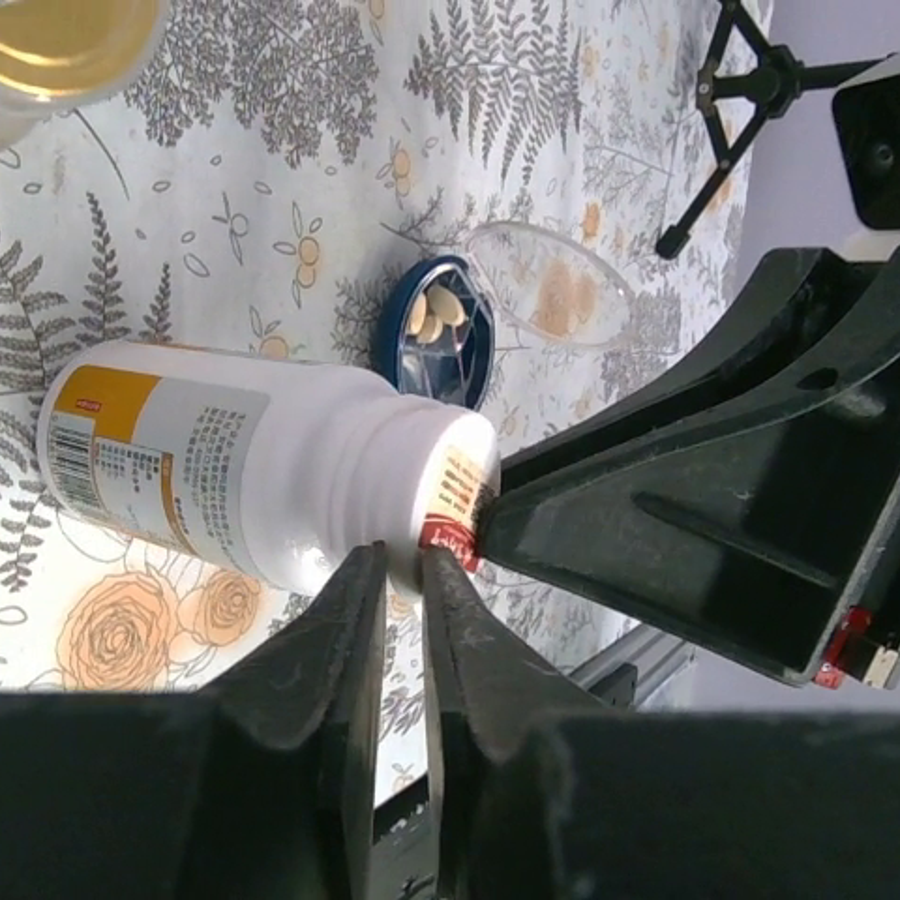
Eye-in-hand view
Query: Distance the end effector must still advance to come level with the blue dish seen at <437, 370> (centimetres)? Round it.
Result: approximately 16 centimetres
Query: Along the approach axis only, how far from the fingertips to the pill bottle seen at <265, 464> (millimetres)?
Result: approximately 18 millimetres
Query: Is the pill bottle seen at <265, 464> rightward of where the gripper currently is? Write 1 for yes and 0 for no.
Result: 0
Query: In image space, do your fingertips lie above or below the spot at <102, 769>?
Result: above
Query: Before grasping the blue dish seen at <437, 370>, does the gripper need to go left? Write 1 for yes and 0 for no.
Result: 0
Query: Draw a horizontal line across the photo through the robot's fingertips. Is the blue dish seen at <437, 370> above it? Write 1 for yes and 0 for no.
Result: 1
